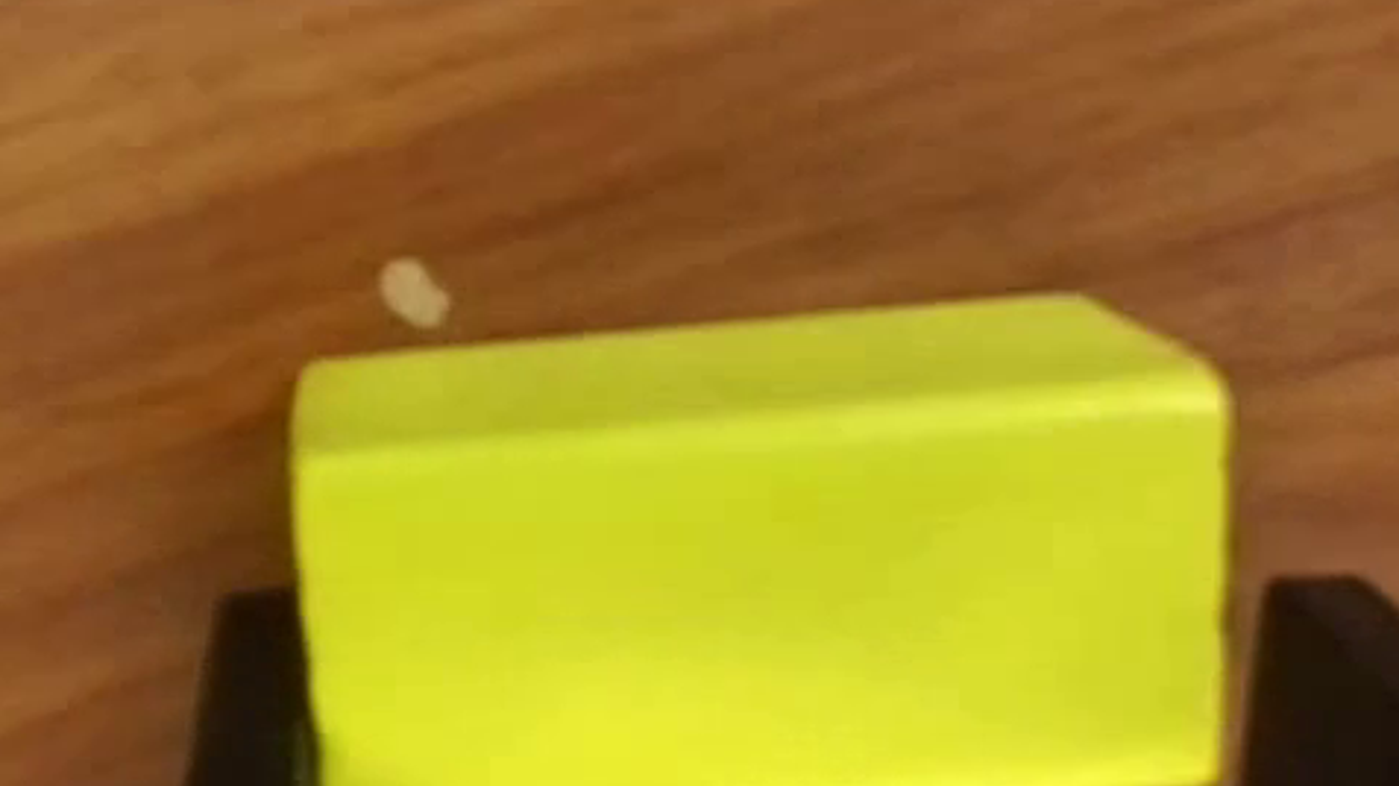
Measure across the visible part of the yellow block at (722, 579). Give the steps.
True span: about 6.1 cm
Endpoints: (304, 616), (1225, 536)
Span in pixels = sqrt((1225 - 304)^2 + (616 - 536)^2) = 924 px
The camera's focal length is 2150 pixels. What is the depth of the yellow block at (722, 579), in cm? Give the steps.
Distance = focal length * true span / span in pixels = 2150 * 6.1 / 924 = 14.2 cm
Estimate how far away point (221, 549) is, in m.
0.17
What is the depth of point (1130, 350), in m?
0.15
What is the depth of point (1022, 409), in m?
0.14
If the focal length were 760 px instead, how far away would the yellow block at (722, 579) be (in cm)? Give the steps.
Distance = focal length * true span / span in pixels = 760 * 6.1 / 924 = 5.0 cm
